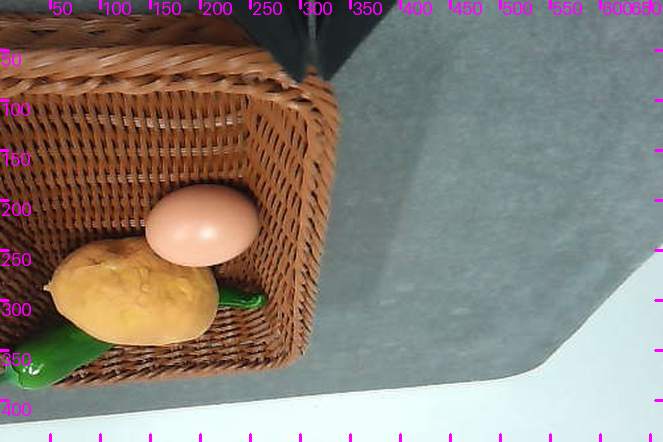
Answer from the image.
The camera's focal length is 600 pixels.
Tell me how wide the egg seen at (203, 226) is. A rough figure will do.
Approximately 6cm.
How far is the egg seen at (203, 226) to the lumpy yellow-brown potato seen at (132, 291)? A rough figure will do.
That's roughly 6cm.
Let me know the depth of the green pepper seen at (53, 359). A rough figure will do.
The camera is 37cm from the green pepper seen at (53, 359).
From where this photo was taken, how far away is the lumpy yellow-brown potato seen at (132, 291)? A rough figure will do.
Around 33cm.
